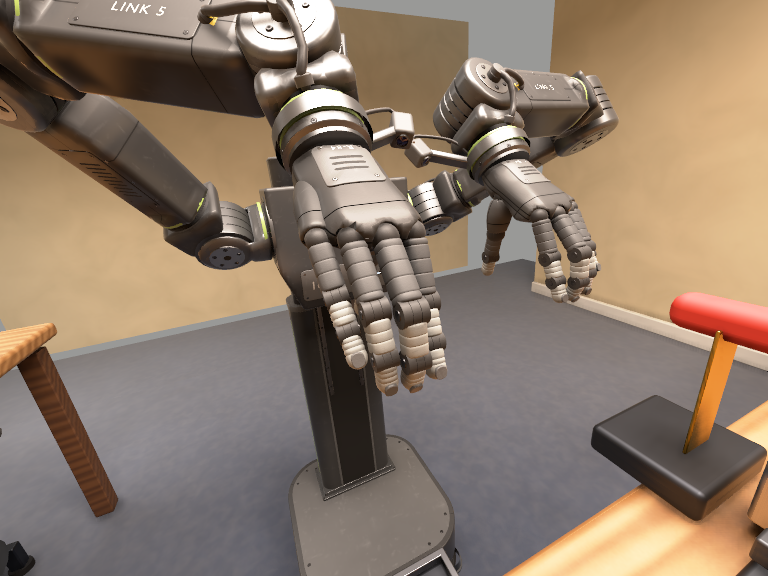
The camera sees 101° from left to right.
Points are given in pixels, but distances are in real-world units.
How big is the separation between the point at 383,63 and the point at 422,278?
3696mm

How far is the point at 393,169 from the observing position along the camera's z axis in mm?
3457

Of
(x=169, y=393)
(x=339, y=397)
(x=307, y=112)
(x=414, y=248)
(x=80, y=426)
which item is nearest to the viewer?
(x=414, y=248)

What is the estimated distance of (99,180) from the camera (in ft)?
1.303

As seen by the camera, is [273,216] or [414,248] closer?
[414,248]

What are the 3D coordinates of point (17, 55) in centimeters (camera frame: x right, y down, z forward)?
(-27.4, -17.4, 23.8)

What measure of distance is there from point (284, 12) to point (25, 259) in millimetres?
3559

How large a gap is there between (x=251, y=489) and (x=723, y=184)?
113.30 inches

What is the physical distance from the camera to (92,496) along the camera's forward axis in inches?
48.12

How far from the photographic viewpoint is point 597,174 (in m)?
2.409

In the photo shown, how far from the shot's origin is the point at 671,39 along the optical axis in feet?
6.147

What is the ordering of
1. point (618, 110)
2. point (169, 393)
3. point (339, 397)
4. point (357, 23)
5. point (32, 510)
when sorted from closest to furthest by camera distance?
point (339, 397), point (32, 510), point (169, 393), point (618, 110), point (357, 23)

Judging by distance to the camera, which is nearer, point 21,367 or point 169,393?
point 21,367

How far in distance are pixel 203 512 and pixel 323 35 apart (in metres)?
1.605

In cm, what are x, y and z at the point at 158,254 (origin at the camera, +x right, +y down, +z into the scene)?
(-198.9, -29.5, 280.9)

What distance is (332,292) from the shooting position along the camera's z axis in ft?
0.492

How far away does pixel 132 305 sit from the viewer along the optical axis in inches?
111.53

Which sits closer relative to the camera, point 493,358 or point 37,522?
point 37,522

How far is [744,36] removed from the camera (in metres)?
1.617

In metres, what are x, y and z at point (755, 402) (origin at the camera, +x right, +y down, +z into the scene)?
(1.797, 0.554, 1.540)

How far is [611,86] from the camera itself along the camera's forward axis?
86.89 inches

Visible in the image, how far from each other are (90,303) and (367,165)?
11.647 ft

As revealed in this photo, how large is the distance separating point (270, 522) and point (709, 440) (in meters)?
1.324
